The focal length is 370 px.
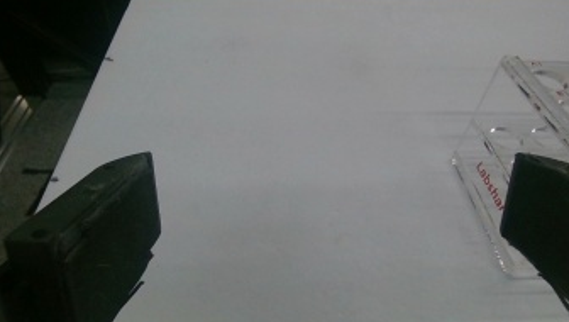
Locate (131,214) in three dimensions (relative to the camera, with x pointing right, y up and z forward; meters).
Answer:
(-0.032, -0.011, 0.077)

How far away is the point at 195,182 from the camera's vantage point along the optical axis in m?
0.207

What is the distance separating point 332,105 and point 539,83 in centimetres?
12.7

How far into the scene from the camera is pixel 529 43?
0.332m

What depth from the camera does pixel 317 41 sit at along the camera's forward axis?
0.318 metres

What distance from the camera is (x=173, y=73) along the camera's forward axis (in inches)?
10.92

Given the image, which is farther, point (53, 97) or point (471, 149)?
point (53, 97)

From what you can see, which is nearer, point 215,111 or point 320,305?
point 320,305

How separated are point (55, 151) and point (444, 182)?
119.5 cm

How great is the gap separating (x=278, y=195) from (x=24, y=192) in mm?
1068

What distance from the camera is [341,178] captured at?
0.699 feet

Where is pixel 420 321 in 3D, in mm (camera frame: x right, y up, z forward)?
(60, -70, 159)

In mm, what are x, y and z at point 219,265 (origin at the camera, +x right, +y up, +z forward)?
(-31, -49, 173)

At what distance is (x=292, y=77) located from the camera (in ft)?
0.922

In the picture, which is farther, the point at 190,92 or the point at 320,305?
the point at 190,92

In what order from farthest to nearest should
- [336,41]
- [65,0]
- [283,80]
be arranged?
[65,0] → [336,41] → [283,80]

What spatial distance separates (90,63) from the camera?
1240 mm

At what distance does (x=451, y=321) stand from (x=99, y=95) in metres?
0.253

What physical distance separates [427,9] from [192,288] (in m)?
0.352

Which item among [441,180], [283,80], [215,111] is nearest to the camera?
[441,180]

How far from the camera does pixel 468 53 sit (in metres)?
0.314

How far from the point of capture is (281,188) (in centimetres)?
20.6

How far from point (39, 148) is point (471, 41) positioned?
3.968ft
